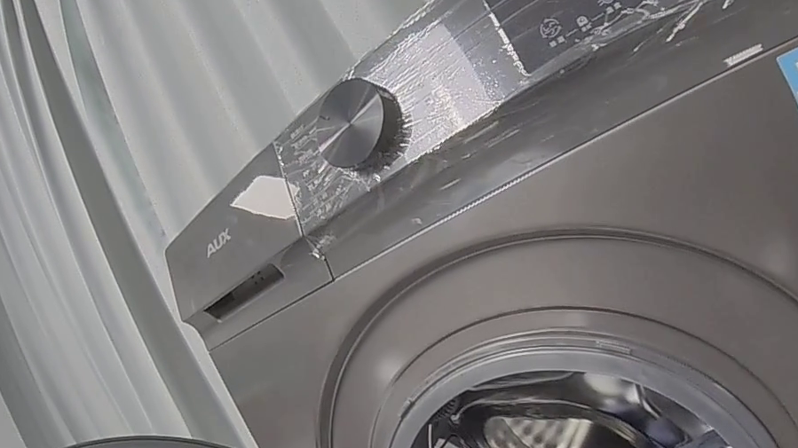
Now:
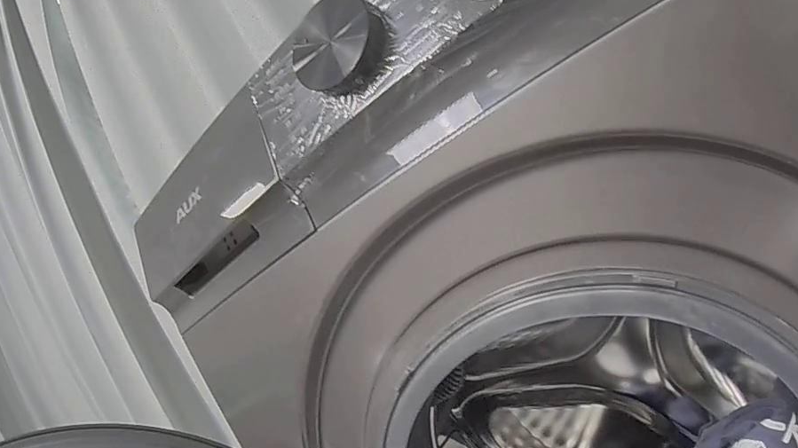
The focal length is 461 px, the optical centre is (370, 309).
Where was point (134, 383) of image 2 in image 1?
[147, 378]
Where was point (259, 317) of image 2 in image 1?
[281, 345]
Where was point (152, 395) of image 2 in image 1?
[164, 390]
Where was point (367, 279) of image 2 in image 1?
[377, 323]
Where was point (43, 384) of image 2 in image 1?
[61, 375]
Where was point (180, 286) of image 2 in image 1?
[209, 312]
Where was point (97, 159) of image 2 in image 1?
[115, 158]
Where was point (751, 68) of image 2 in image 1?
[709, 179]
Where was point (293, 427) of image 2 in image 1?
[309, 440]
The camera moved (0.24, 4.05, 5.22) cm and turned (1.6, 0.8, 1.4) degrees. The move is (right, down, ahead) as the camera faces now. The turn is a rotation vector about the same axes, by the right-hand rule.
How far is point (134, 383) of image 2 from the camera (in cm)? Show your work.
Match in image 1: (147, 378)
Lens distortion: too large to triangulate
Depth by eye ≈ 130.2 cm
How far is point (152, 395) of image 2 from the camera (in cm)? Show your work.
Match in image 1: (164, 390)
Lens distortion: too large to triangulate
Depth by eye ≈ 125.9 cm
